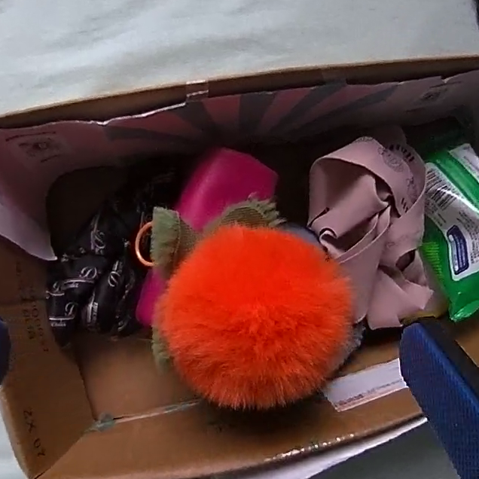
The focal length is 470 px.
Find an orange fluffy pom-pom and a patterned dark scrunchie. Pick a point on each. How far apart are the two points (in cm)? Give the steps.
Orange fluffy pom-pom: at (254, 318), depth ≈ 15.2 cm
Patterned dark scrunchie: at (95, 281), depth ≈ 24.7 cm
Difference in the image plane ≈ 7.7 cm
Depth difference = 24.7 - 15.2 = 9.5 cm
Straight-line distance = sqrt(difference in the image plane^2 + depth difference^2) = sqrt(7.7^2 + 9.5^2) = 12.2 cm
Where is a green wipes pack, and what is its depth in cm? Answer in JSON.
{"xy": [476, 250], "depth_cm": 22.7}
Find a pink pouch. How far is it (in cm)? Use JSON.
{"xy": [225, 178], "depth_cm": 23.1}
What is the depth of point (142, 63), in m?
0.310
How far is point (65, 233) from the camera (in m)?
0.277
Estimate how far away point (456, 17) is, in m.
0.332
